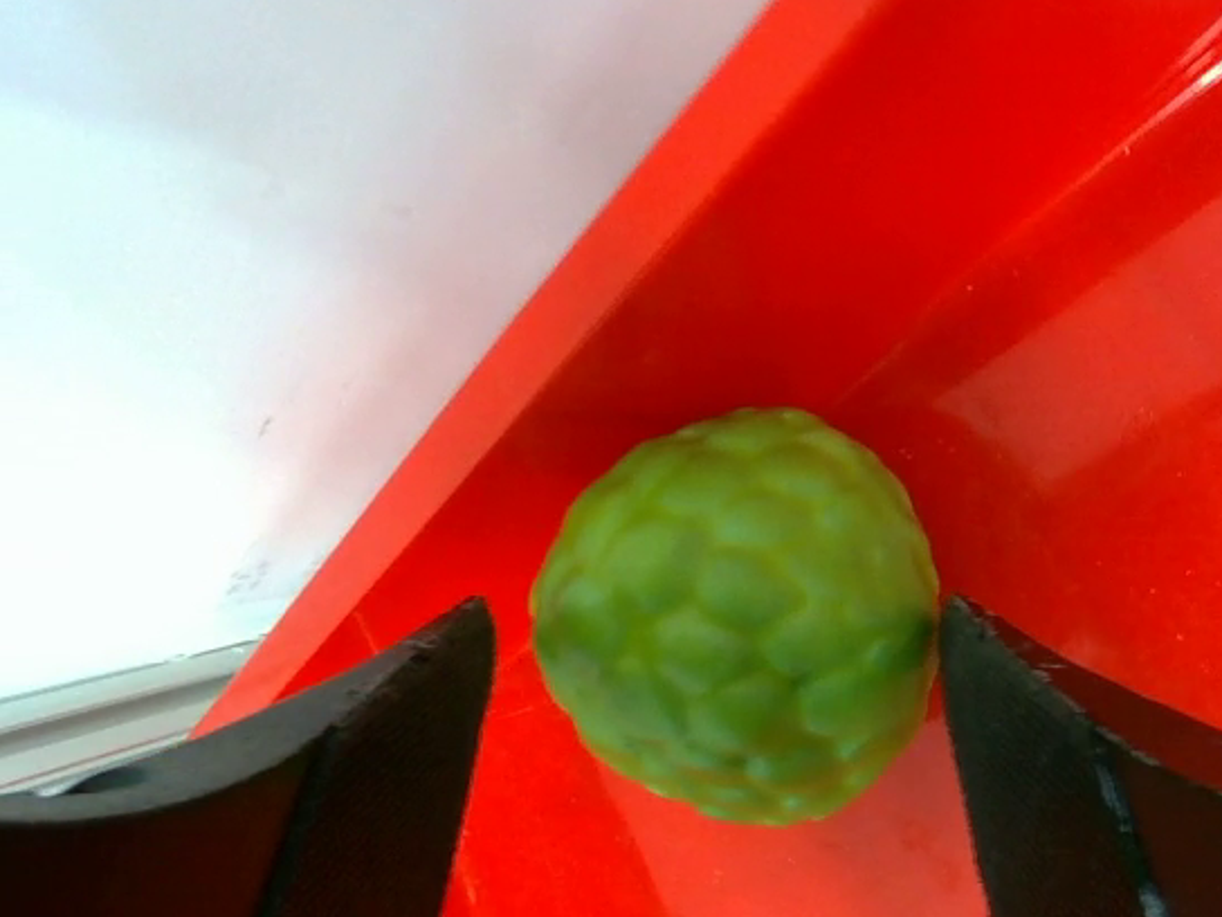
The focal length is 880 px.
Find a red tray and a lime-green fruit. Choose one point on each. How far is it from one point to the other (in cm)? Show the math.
Red tray: pixel (1166, 304), depth: about 14.8 cm
Lime-green fruit: pixel (735, 614), depth: about 12.9 cm
Difference in the image plane: about 8.9 cm
Depth difference = 14.8 - 12.9 = 1.9 cm
Straight-line distance = sqrt(difference in the image plane^2 + depth difference^2) = sqrt(8.9^2 + 1.9^2) = 9.1 cm
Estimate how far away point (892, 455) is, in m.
0.184
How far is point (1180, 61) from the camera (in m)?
0.136
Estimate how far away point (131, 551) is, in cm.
25.6
